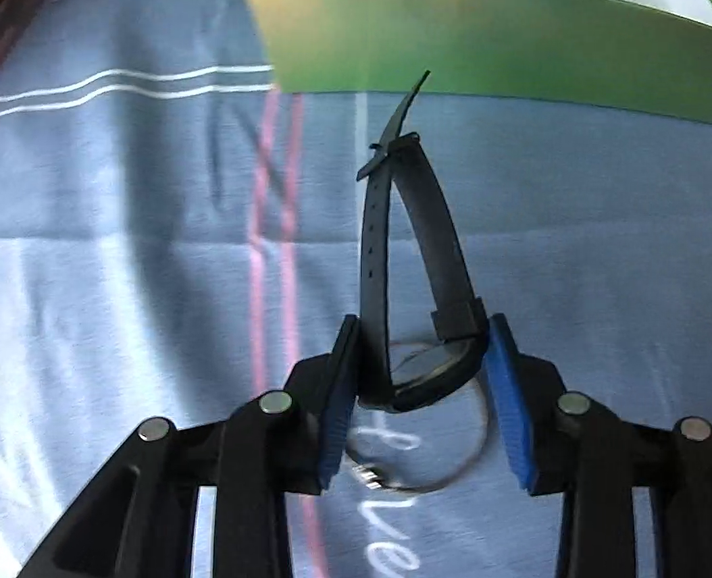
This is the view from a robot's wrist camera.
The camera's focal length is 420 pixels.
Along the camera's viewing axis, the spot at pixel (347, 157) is 18.1 cm out.
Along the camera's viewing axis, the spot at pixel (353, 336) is 10.7 cm out.
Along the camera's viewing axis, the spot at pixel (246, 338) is 16.6 cm out.
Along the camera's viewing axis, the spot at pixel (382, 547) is 14.4 cm out.
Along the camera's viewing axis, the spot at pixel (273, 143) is 18.5 cm out.
